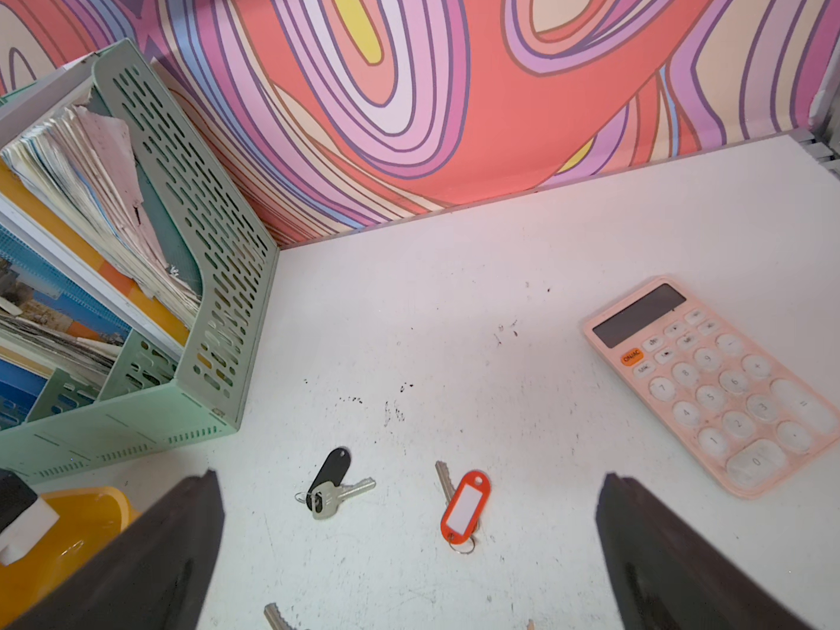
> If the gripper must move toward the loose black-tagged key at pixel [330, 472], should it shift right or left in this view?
left
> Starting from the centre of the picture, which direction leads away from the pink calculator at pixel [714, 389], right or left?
left
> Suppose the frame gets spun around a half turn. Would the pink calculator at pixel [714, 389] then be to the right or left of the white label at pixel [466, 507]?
left
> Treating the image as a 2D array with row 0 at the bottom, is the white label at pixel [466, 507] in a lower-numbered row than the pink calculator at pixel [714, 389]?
yes
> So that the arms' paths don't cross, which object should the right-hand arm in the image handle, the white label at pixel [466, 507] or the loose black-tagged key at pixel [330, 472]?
the white label
